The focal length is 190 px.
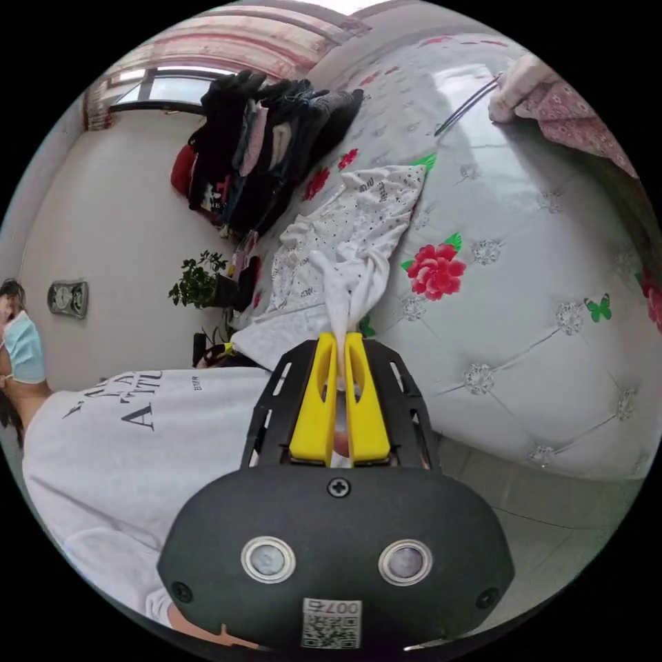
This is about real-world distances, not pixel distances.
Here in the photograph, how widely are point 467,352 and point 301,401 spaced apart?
0.608 feet

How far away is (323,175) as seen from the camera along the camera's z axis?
481 millimetres

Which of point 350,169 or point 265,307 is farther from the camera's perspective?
point 265,307

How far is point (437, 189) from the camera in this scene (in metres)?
0.206

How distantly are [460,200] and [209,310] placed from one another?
1665 mm

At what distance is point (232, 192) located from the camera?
596 mm

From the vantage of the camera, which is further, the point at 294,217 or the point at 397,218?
the point at 294,217

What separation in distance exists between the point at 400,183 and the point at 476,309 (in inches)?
9.23

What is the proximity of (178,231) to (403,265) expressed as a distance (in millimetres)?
1755

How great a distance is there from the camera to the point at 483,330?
0.539ft

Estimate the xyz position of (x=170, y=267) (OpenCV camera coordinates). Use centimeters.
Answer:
(-127.2, -54.4, 113.7)

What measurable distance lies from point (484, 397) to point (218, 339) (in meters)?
1.646

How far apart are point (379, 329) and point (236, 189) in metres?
0.808

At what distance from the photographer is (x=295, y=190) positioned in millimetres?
641

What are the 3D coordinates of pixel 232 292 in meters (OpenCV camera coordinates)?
(-0.600, -0.266, 1.041)

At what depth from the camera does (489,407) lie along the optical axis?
14.8 cm

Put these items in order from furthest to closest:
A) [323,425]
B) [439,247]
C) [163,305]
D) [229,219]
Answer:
[163,305] > [229,219] > [439,247] > [323,425]

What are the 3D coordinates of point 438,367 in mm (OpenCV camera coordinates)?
(121, 35, 199)

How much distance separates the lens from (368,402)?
0.074 m

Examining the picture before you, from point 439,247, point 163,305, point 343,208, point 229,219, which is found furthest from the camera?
point 163,305

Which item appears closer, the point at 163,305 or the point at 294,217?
the point at 294,217

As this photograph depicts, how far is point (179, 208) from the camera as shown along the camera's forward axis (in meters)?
1.065

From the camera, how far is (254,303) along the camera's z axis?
2.638 ft
